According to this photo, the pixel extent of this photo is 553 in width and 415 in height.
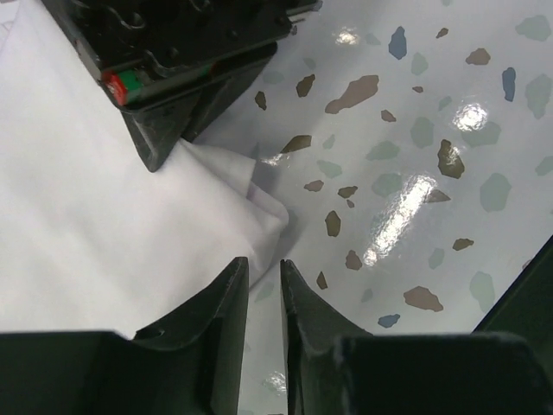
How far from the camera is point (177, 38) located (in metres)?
0.086

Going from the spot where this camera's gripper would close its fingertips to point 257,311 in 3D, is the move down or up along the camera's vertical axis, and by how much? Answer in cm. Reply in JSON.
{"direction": "down", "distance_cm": 3.4}

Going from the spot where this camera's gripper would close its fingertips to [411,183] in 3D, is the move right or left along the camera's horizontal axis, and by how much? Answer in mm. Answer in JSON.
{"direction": "right", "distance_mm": 76}

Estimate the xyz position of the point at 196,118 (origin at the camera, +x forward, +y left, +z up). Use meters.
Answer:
(0.138, 0.035, 0.038)

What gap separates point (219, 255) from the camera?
0.178 metres

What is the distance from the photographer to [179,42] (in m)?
0.086

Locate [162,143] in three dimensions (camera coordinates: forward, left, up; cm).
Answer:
(13.4, 4.8, 2.7)

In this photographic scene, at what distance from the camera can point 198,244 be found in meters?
0.179

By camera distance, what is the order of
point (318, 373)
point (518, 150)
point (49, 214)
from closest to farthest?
point (318, 373) < point (518, 150) < point (49, 214)

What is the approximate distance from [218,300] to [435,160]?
0.135 m

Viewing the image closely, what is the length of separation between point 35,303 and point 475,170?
0.855ft

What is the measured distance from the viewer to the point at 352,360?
31 mm

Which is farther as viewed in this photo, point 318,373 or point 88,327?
point 88,327

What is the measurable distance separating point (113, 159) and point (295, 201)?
101 mm

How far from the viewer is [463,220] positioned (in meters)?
0.173

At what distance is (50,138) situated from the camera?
187 mm

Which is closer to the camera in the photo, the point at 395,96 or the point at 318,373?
the point at 318,373

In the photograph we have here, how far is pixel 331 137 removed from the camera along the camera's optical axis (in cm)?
18.0

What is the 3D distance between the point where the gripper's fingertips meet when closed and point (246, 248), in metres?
0.027

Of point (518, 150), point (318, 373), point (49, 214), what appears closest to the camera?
point (318, 373)

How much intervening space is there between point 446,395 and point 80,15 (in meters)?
0.095

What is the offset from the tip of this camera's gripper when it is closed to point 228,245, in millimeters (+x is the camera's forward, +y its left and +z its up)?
(27, 20, 6)

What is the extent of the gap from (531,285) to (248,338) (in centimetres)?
15.3

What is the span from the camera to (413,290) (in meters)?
0.180

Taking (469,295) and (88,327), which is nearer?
(469,295)

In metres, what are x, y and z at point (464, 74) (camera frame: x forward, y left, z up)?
(0.168, -0.092, 0.068)

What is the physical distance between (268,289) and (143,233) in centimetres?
7.5
